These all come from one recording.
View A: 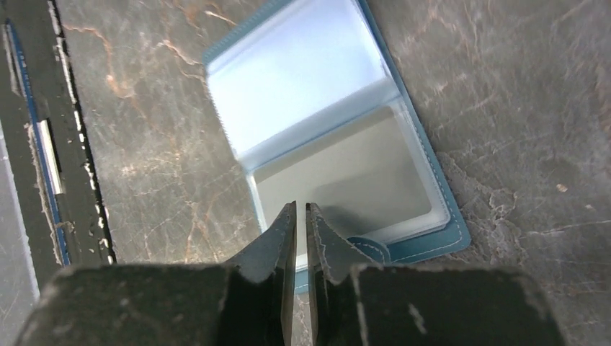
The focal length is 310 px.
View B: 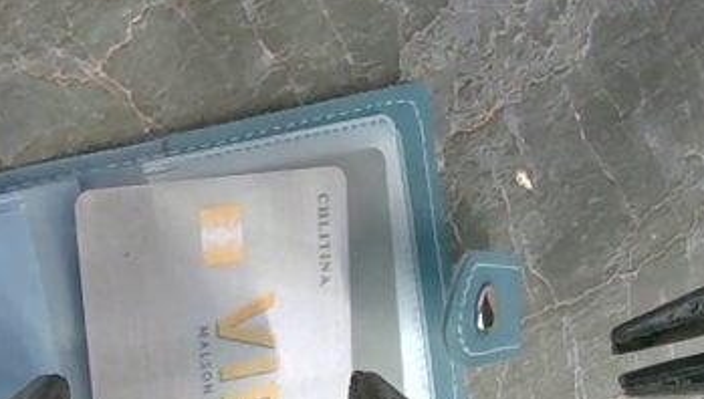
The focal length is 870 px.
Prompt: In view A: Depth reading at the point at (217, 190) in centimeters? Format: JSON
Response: {"result_cm": 20.6}

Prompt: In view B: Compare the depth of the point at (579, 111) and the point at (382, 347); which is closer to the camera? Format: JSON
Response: {"result": "point at (382, 347)"}

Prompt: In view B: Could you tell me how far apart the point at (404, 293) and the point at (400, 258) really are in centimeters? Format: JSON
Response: {"result_cm": 0.7}

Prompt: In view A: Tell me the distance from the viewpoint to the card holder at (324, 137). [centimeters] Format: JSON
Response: {"result_cm": 16.0}

